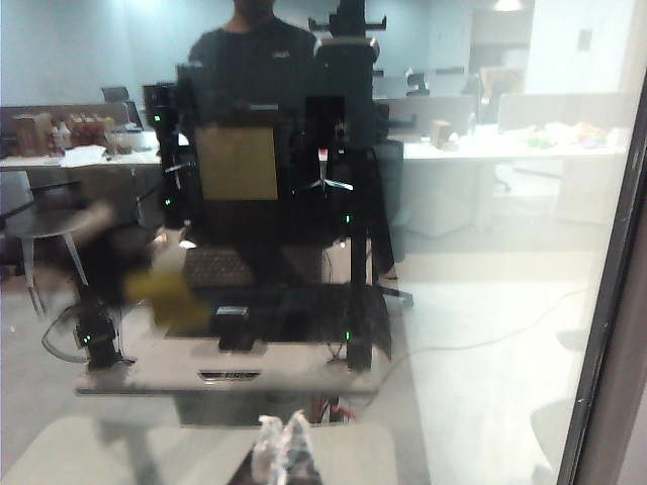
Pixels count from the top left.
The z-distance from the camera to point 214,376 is 107 cm.
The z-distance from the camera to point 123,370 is 110 cm.
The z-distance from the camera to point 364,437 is 93 cm.
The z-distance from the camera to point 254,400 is 103 cm.
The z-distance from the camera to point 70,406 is 102 cm.
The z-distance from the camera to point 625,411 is 32 cm.
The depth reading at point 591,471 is 36 cm.
